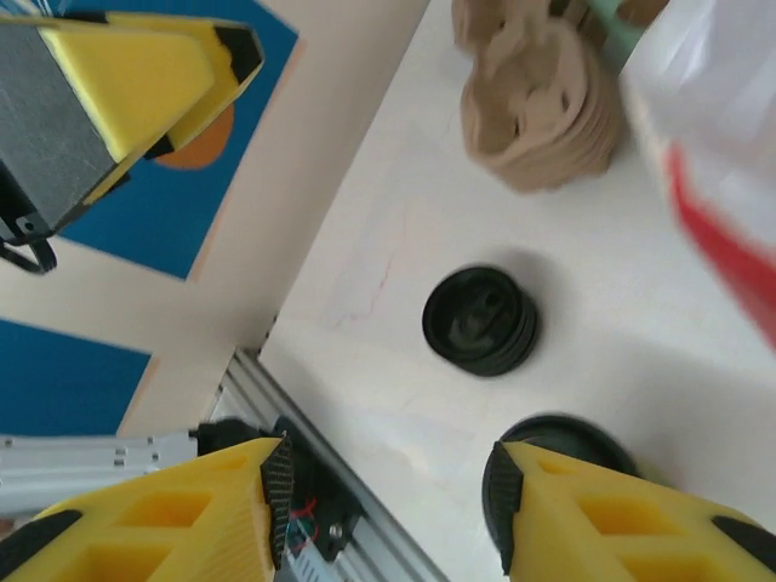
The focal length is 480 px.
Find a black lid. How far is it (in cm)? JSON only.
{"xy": [480, 320], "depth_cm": 40.5}
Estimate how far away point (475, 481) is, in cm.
40.5
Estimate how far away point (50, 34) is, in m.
0.120
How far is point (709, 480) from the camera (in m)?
0.290
